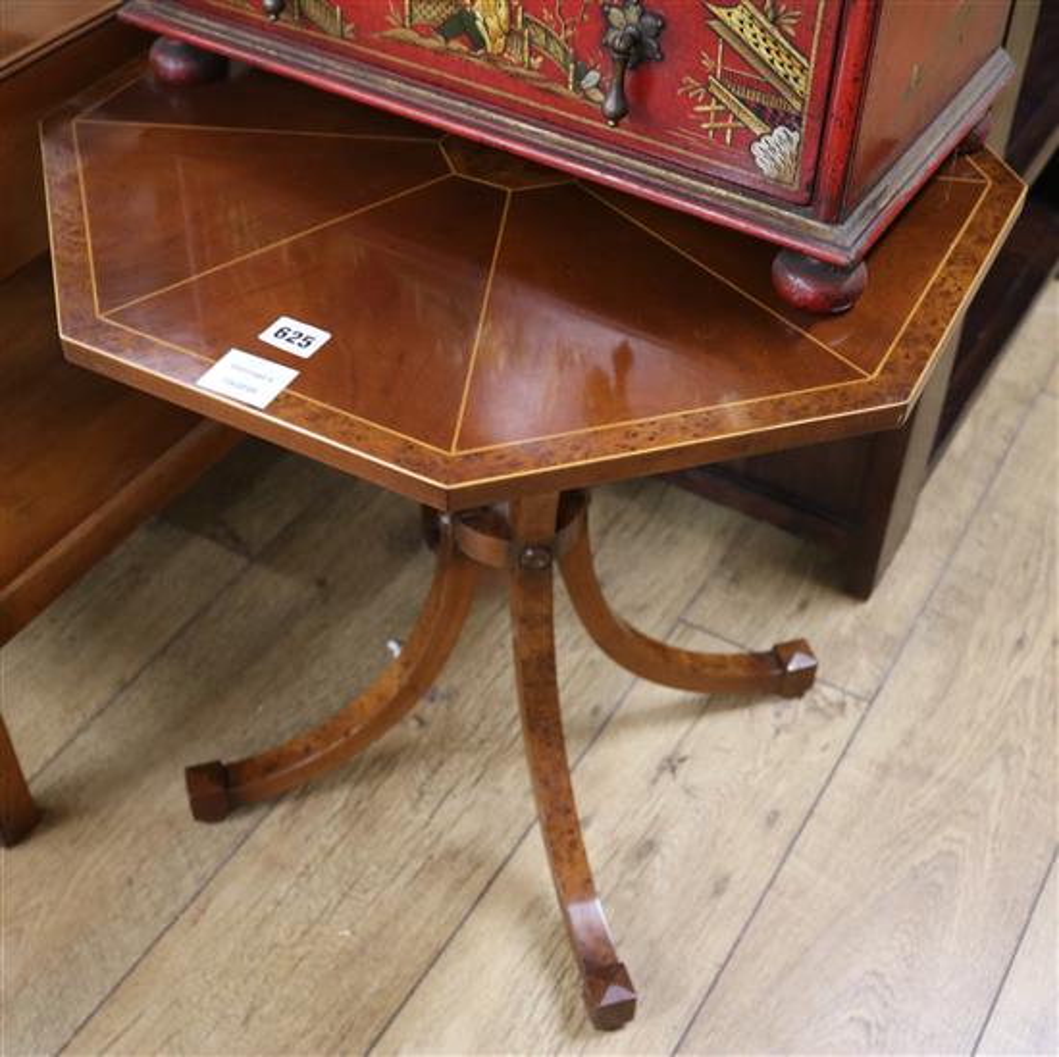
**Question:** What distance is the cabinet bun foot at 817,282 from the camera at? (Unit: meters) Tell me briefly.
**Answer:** Around 1.59 m.

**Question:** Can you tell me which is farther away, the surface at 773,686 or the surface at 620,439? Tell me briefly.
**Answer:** the surface at 773,686

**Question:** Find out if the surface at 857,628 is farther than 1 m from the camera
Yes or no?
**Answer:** yes

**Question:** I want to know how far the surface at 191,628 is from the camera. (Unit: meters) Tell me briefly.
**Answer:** Roughly 2.15 m from the viewpoint.

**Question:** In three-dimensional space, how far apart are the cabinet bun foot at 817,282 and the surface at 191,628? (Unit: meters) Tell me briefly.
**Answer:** Roughly 0.80 m in a straight line.

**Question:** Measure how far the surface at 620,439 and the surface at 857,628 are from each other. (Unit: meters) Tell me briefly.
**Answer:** About 0.71 m, straight-line.

